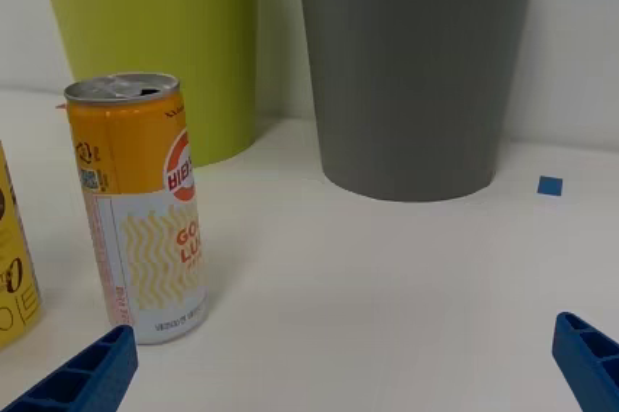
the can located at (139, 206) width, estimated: 5.1 cm
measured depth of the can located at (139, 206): 26.6 cm
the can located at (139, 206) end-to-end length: 14.0 cm
